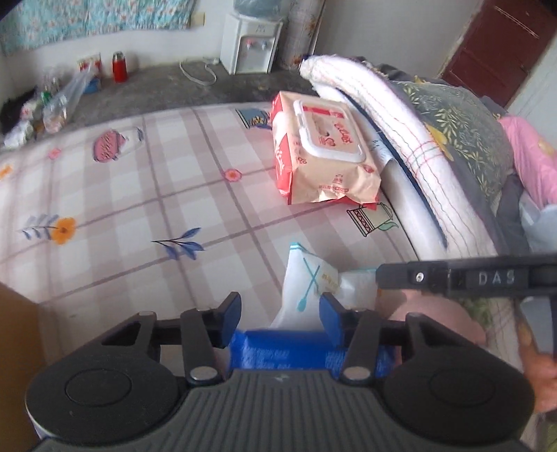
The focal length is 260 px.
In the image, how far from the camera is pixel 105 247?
0.731ft

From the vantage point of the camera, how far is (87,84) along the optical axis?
0.903 meters

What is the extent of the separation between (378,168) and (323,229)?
12.2 centimetres

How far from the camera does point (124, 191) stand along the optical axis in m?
0.258

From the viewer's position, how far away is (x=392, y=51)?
162.2 cm

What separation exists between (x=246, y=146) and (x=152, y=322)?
0.287 metres

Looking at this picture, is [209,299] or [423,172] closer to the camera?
[209,299]

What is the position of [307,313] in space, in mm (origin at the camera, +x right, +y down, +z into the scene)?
(21, 60, 202)

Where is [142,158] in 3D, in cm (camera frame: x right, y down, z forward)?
(-17.4, -10.2, 28.4)

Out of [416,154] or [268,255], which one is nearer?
[268,255]

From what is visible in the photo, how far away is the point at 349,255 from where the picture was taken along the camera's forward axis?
27.8 centimetres

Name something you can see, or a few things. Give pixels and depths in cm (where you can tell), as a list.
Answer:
- blue pack [279,351]: 15.9 cm
- plush [425,306]
- folded blanket [411,146]: 30.0 cm
- white pouch [306,278]: 21.2 cm

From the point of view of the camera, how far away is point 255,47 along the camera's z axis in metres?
1.156

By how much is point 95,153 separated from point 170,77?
49.21 inches

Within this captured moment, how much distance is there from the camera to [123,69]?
1031 millimetres

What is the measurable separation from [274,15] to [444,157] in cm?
136.1

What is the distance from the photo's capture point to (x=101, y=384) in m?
0.048

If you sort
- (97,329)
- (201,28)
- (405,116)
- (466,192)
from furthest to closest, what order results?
1. (201,28)
2. (405,116)
3. (466,192)
4. (97,329)
